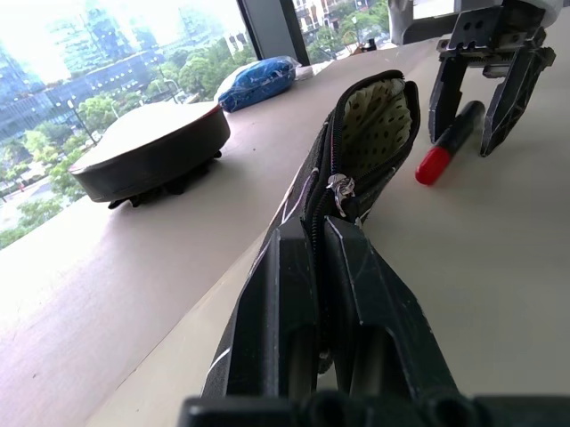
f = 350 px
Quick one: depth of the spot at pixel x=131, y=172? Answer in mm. 360 mm.
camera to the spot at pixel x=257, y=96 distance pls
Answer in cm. 63.9 cm.
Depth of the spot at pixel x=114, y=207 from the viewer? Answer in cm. 43.2 cm.
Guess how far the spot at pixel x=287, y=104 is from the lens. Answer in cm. 56.9 cm.
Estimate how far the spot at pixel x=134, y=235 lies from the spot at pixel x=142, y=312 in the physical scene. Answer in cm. 13.0 cm.
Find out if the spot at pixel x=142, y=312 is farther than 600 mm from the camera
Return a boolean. False
